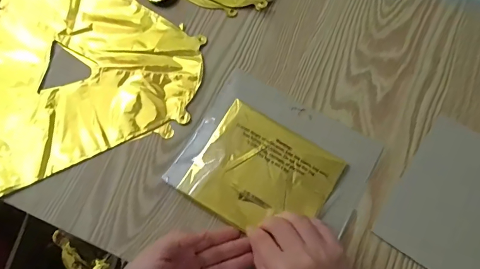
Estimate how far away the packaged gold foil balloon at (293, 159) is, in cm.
39.8
